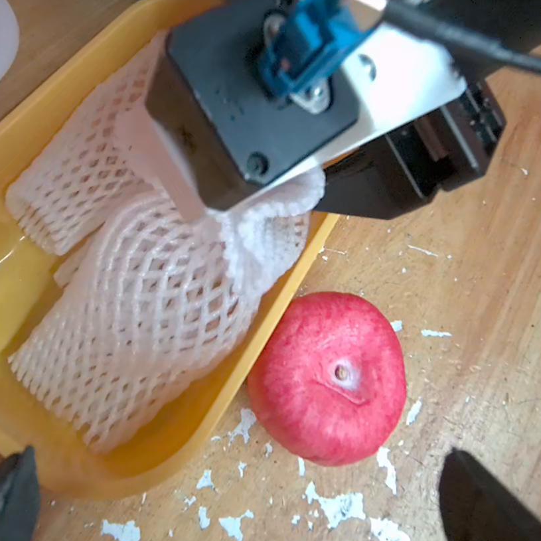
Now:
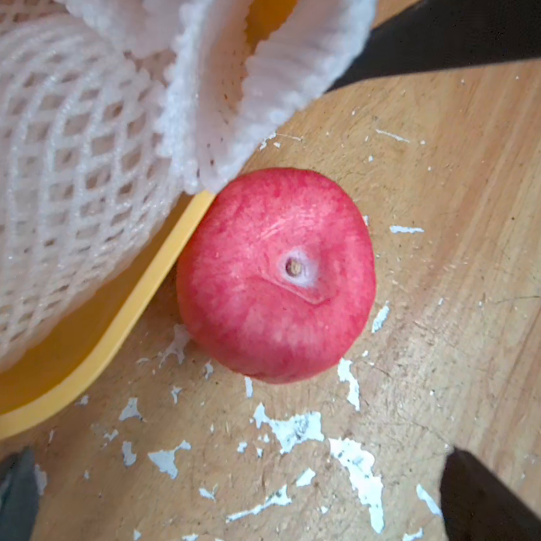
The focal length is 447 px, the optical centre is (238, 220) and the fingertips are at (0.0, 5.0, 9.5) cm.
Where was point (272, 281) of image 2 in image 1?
[325, 384]
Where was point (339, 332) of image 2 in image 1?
[377, 428]
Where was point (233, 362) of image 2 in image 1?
[293, 446]
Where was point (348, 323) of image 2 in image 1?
[384, 421]
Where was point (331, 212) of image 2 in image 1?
[370, 331]
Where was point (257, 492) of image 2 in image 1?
out of view
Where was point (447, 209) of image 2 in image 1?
[472, 316]
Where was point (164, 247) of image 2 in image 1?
[246, 355]
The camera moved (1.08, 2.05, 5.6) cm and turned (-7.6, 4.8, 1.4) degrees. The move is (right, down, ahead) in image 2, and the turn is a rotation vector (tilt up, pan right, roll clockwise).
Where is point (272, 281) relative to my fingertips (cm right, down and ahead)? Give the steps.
Match in image 1: (325, 384)
Lens distortion: small, but non-square pixels can throw off triangulation
Estimated depth ≈ 14.5 cm
Right of the camera ≈ 1.1 cm
Down from the camera ≈ 1.8 cm
Offset = (right, down, depth) - fingertips = (1.1, 1.8, 14.5) - (0.0, 5.0, 9.5) = (1.1, -3.2, 5.0) cm
Between the fingers? no
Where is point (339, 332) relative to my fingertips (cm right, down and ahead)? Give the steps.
Match in image 1: (377, 428)
Lens distortion: small, but non-square pixels can throw off triangulation
Estimated depth ≈ 14.3 cm
Right of the camera ≈ 3.2 cm
Down from the camera ≈ 3.4 cm
Offset = (right, down, depth) - fingertips = (3.2, 3.4, 14.3) - (0.0, 5.0, 9.5) = (3.2, -1.6, 4.8) cm
Between the fingers? no
